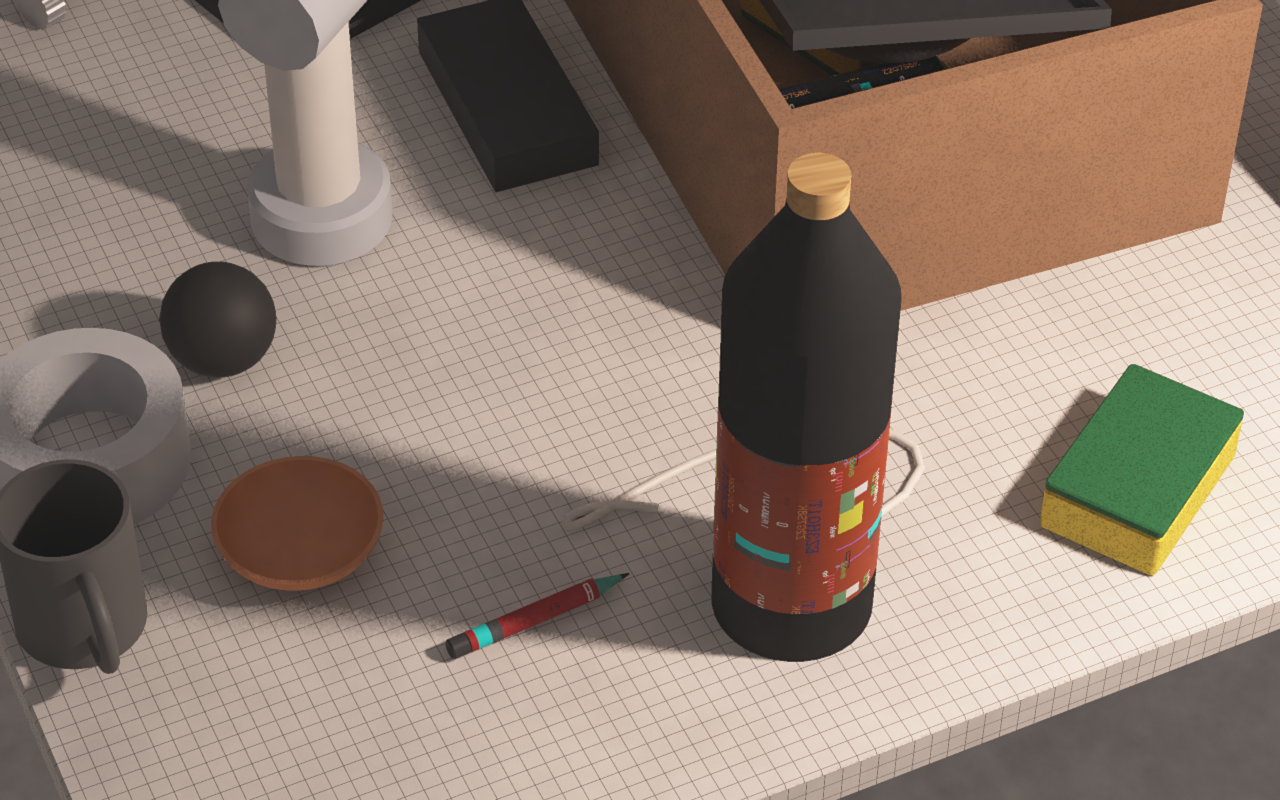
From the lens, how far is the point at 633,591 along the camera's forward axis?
5.626ft

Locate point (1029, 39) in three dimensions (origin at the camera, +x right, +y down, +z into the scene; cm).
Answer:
(25.2, -23.3, 203.5)

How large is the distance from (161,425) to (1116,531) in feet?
1.725

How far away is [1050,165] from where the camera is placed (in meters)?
1.826

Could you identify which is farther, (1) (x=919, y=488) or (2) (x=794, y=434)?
(1) (x=919, y=488)

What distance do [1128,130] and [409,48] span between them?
481 millimetres

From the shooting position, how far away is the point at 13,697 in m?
2.462

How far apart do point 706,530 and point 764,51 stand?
1.343ft

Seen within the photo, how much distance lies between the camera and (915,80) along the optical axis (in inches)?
68.91

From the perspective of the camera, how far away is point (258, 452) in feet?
5.853

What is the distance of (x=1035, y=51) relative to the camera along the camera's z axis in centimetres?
176.8

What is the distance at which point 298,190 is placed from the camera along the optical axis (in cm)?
186.7

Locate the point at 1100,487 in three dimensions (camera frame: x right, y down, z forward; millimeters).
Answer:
(251, 48, 1719)

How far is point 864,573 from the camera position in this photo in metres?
1.656

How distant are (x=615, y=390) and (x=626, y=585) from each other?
148 millimetres

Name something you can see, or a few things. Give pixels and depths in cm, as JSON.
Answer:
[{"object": "bottle", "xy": [803, 423], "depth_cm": 154.7}, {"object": "marker", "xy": [529, 615], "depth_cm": 168.9}]

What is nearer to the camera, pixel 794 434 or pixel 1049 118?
pixel 794 434

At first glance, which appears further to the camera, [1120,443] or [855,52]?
[855,52]
